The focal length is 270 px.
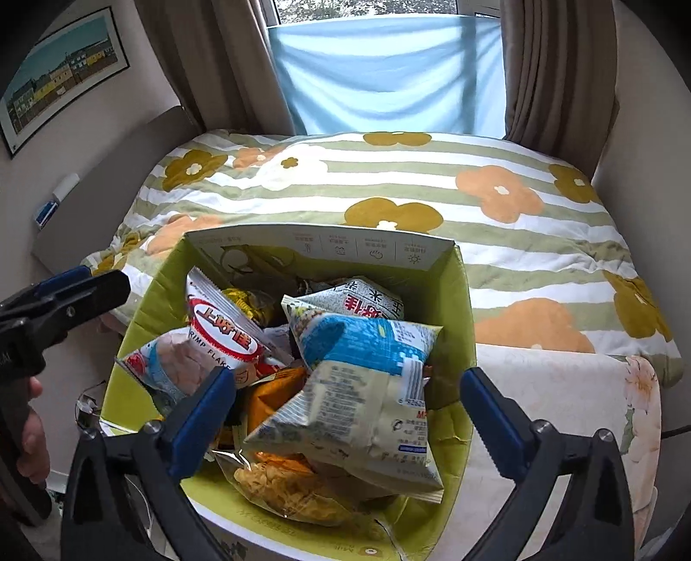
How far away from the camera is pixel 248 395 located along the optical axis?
0.199 meters

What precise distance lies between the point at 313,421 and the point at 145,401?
0.233 metres

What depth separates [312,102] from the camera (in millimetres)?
1123

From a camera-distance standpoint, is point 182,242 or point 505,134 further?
point 505,134

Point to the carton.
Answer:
(143, 341)

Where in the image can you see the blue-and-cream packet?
(367, 389)

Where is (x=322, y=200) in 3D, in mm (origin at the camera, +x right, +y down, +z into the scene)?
(-71, -291, 768)

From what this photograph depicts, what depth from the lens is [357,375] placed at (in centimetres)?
13.3

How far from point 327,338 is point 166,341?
12.0 centimetres

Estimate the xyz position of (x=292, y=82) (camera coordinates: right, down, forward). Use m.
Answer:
(-0.278, -1.109, 1.026)

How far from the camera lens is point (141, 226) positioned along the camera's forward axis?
2.563 feet

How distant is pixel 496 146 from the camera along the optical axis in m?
0.797

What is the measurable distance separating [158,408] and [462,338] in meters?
0.243

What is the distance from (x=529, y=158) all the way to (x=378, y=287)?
101.6 cm

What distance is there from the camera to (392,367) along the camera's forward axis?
135 mm

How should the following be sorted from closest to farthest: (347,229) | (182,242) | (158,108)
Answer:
1. (347,229)
2. (182,242)
3. (158,108)

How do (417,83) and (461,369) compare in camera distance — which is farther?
(417,83)

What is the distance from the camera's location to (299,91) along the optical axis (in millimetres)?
1071

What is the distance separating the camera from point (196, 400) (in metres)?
0.082
